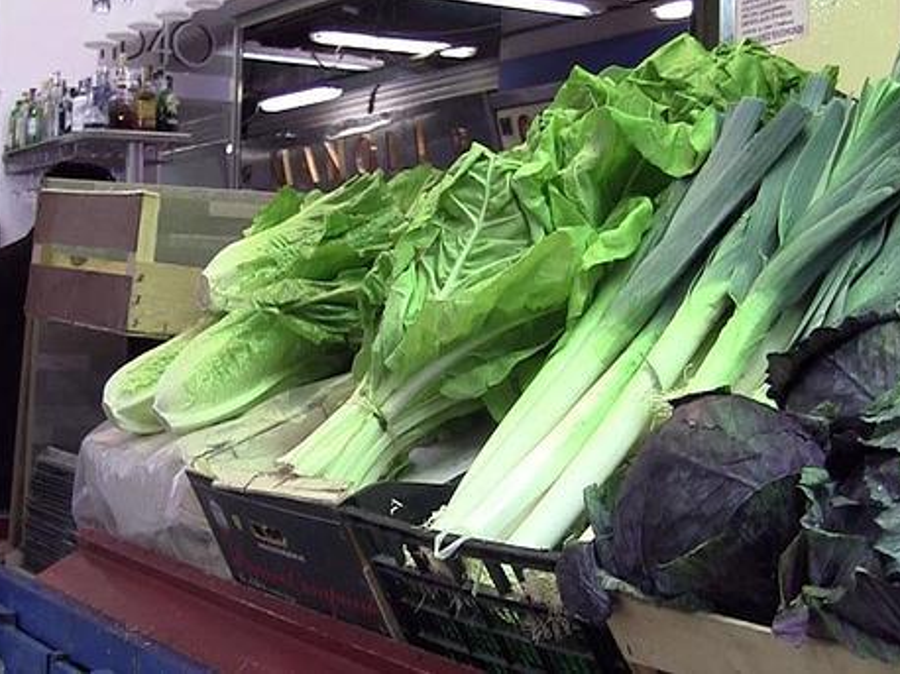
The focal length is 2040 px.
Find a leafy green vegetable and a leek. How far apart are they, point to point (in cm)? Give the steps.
Leafy green vegetable: pixel (533, 246), depth ≈ 191.0 cm
Leek: pixel (635, 293), depth ≈ 186.6 cm
Gap in the image plane ≈ 10.4 cm
Depth gap = 191.0 - 186.6 = 4.4 cm
Distance = √(gap in the image plane² + depth gap²) = √(10.4² + 4.4²) = 11.3 cm
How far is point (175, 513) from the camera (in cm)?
225.8
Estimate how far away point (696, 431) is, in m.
1.49
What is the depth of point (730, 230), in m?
1.85
